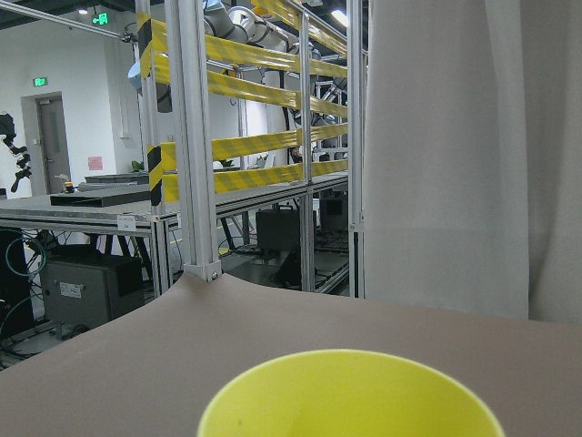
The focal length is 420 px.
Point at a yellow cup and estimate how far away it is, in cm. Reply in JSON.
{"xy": [334, 391], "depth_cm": 15.2}
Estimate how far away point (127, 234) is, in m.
1.424
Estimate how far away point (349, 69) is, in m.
0.992
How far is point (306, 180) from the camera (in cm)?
239.8
